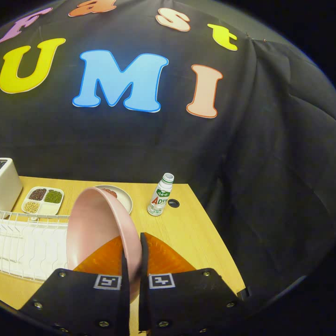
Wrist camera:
foreground pick, the small white dish at (120, 195) vs the white divided dish at (43, 200) - the white divided dish
camera depth of the spot at pixel (185, 186) - 0.842 metres
the small white dish at (120, 195) ↔ the spot at pixel (185, 186) distance - 0.380 metres
the spot at pixel (132, 270) z distance from camera - 0.082 metres
farther one between the spot at pixel (135, 243) and the spot at pixel (10, 137) - the spot at pixel (10, 137)
